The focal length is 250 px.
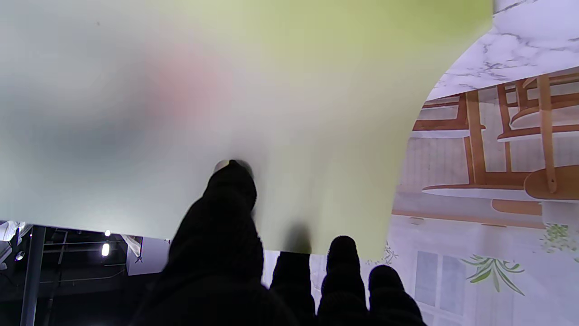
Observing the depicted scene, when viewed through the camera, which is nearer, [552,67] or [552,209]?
[552,67]

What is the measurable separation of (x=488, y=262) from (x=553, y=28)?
1.207ft

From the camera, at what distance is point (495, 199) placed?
0.44 metres

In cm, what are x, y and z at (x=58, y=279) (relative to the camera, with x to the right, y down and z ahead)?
(-343.8, 161.3, 369.5)

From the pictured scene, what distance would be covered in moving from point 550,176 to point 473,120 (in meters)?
0.15

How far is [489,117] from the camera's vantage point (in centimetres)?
45.4

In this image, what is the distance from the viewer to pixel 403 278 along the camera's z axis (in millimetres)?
497

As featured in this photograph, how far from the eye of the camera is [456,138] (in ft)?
1.61

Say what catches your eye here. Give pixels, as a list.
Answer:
- cover (281,100)

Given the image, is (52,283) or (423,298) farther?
(52,283)

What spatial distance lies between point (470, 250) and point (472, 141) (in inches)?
8.05

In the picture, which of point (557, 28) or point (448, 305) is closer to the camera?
point (557, 28)

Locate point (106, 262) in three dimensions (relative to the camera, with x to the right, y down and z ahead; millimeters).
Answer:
(-2992, 1494, 4115)

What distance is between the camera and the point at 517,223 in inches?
16.02

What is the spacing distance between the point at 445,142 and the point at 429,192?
10.8cm

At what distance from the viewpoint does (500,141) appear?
446 mm

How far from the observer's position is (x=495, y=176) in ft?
1.46

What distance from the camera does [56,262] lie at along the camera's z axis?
3.71m
